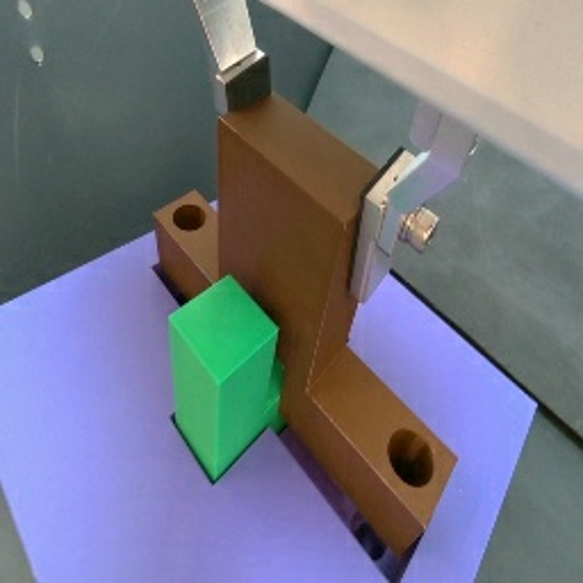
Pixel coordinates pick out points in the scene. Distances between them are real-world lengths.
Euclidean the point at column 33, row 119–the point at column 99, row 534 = 21 cm
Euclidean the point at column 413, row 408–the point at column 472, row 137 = 14 cm
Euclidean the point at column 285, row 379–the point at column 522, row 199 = 26 cm
